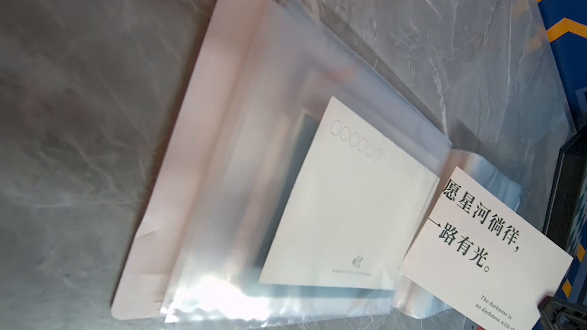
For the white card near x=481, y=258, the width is 9.2 cm.
